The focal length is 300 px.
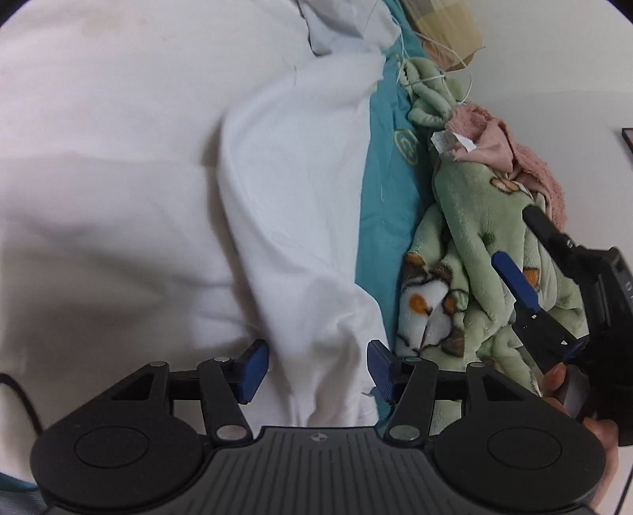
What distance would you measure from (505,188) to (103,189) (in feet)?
1.626

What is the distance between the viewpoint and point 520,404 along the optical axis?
62 millimetres

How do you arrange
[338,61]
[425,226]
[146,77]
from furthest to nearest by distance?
[425,226] → [338,61] → [146,77]

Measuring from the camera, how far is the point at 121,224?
10.3 centimetres

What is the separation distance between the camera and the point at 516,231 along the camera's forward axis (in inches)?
14.16

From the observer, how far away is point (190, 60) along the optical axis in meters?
0.132

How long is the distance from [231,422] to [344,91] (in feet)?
0.826

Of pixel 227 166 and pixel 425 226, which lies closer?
pixel 227 166

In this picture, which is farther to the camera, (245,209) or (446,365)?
(446,365)

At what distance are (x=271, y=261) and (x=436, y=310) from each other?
1.001 ft

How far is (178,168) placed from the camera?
0.411ft

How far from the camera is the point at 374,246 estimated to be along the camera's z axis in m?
0.373

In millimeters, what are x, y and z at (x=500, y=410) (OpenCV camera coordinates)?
(48, 36, 62)

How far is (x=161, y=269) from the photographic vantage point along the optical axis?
118 millimetres

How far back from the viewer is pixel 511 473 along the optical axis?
40 mm

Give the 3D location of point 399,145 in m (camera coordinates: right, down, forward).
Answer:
(0.147, -0.242, 0.493)

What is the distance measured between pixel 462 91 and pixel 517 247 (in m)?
0.454

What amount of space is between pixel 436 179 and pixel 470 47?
2.529 feet

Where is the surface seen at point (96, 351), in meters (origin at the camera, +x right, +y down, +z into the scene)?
(-0.094, 0.032, 0.095)

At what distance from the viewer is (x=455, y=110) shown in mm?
465

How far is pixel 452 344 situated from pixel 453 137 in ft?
1.032

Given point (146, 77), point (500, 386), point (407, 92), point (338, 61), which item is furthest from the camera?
point (407, 92)

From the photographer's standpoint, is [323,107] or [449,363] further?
[449,363]
